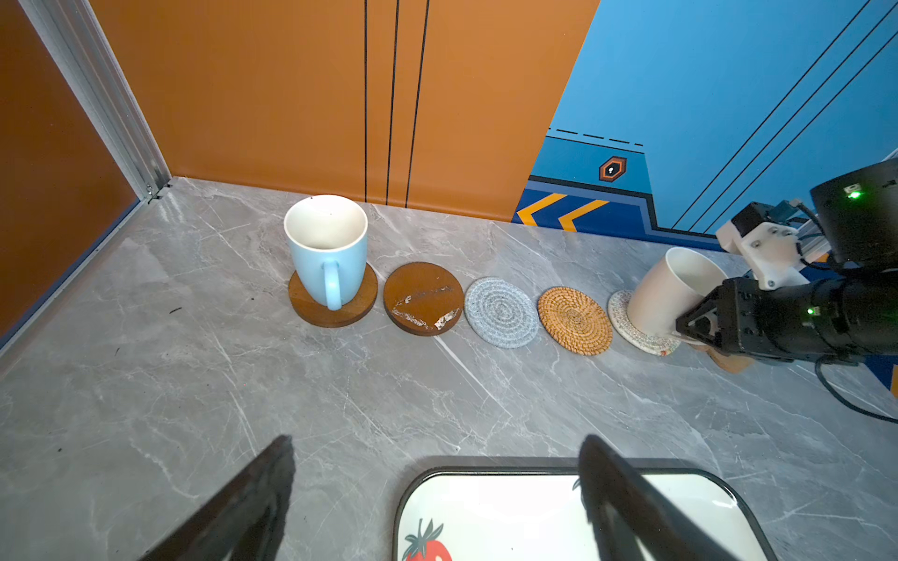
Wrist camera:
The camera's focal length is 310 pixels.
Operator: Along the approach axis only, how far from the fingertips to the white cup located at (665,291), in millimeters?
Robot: 276 mm
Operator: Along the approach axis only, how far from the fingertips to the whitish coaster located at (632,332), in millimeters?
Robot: 300 mm
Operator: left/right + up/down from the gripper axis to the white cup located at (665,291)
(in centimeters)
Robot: Right: 28.8 cm, then down: 10.4 cm
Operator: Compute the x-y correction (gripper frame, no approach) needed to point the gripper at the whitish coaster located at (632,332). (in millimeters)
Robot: Right: 280 mm, then down: 180 mm
